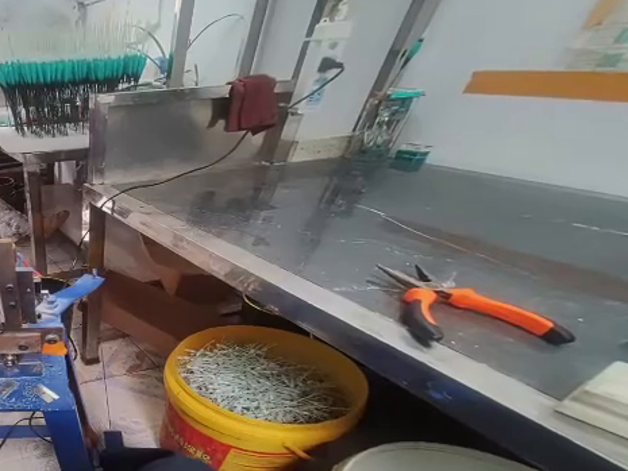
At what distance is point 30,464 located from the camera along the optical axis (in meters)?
0.707

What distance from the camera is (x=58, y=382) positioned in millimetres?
466

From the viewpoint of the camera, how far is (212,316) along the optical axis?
1337 mm

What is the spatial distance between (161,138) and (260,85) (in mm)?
195

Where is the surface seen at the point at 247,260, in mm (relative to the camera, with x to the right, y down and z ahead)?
(-63, 33, 595)

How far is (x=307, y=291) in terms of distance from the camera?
524 millimetres

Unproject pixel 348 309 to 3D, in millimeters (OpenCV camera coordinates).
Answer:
(36, 92, 500)

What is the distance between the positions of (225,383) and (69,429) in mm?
350

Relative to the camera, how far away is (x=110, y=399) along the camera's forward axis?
99.9 cm

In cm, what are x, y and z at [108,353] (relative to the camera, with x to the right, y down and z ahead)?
(-49.6, 43.0, 117.8)

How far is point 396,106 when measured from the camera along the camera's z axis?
3.883 ft

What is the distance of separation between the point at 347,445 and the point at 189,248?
574 millimetres

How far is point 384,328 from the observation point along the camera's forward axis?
48.2 centimetres

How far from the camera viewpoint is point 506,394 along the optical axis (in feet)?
1.372

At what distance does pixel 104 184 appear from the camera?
85.5cm
